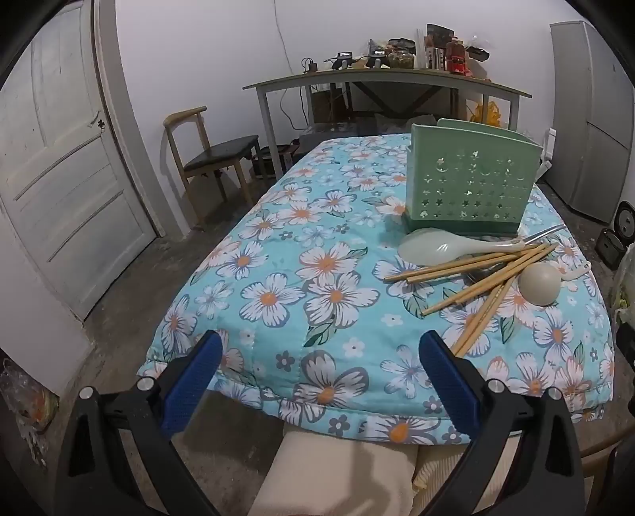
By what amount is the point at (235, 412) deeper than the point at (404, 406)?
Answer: 44 centimeters
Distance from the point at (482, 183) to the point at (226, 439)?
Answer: 81 centimeters
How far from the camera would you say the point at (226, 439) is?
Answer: 54 centimeters
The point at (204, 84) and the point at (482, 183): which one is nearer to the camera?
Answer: the point at (482, 183)
